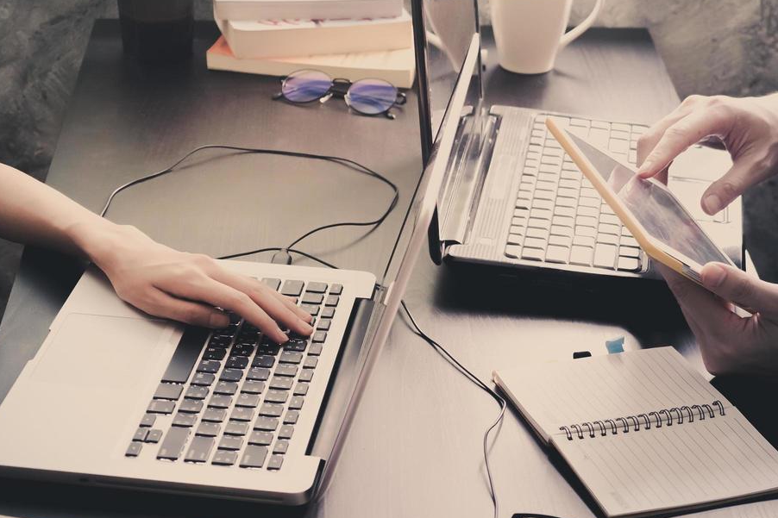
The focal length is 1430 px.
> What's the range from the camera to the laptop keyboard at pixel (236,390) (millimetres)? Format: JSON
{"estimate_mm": 961}
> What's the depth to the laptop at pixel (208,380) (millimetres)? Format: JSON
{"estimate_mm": 968}
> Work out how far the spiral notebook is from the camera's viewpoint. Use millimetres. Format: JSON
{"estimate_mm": 953}
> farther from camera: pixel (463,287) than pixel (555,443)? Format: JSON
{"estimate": true}
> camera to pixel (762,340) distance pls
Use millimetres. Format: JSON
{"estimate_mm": 985}
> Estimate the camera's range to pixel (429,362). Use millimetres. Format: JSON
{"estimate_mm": 1028}
